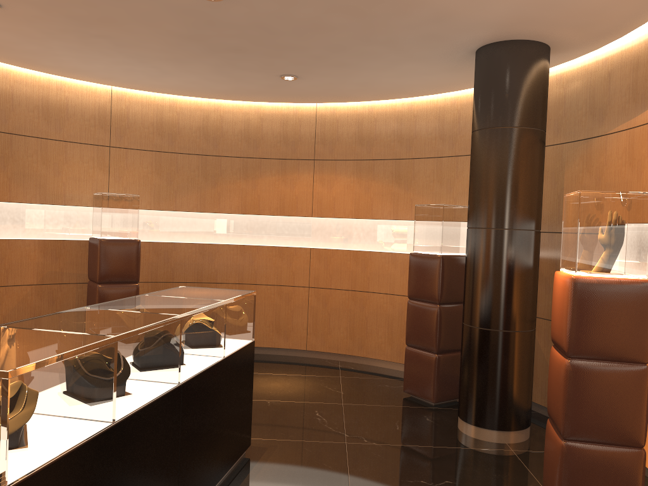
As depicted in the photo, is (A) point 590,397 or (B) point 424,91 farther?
(B) point 424,91

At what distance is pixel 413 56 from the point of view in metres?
5.11

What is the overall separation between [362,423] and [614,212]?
2.82 metres

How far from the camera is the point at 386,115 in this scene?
6961mm

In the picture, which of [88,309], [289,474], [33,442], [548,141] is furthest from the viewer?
[548,141]

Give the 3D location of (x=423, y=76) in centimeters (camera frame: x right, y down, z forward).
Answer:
(102, -171, 574)

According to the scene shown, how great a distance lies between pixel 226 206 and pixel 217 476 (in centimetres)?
431

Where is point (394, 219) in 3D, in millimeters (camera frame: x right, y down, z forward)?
(869, -284, 6909)

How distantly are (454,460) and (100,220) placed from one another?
4.29 m

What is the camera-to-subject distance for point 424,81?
5.95 metres

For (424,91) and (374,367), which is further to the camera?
(374,367)

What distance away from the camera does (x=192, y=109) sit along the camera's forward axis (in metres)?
7.24

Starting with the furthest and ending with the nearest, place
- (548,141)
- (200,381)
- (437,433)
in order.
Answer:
1. (548,141)
2. (437,433)
3. (200,381)

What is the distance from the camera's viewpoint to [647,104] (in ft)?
13.8

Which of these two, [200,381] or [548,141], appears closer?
[200,381]

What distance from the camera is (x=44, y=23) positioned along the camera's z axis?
15.2ft

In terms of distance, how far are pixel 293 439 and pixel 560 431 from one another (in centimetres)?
210

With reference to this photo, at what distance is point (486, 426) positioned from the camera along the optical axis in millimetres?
4669

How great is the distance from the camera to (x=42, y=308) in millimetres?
6450

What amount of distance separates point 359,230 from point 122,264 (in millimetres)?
2859

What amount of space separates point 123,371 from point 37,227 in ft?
15.3

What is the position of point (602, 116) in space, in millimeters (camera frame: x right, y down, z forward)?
(2361, -1077, 4765)

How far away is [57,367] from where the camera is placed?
199 centimetres
